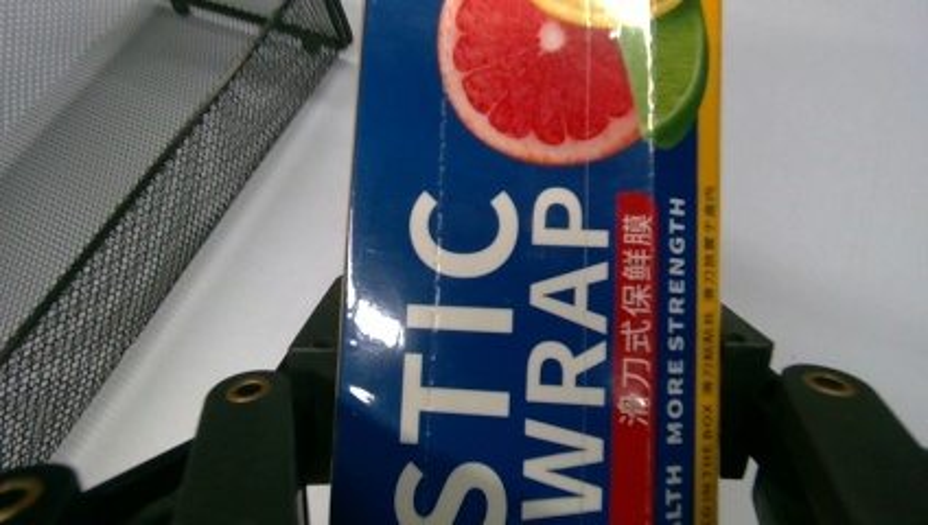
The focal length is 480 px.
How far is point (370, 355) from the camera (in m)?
0.072
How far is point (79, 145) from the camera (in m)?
0.281
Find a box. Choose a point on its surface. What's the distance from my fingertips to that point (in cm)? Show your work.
Where the fingertips would meet: at (500, 290), depth ~ 11.2 cm
Box: at (526, 272), depth ~ 7.0 cm
Ahead = object depth - fingertip depth = 7.0 - 11.2 = -4.2 cm
Right of the fingertips ~ 0.0 cm
Down from the fingertips ~ -0.5 cm
Distance = sqrt(ahead**2 + right**2 + down**2) = sqrt((-4.2)**2 + 0.0**2 + (-0.5)**2) = 4.2 cm
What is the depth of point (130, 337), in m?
0.216
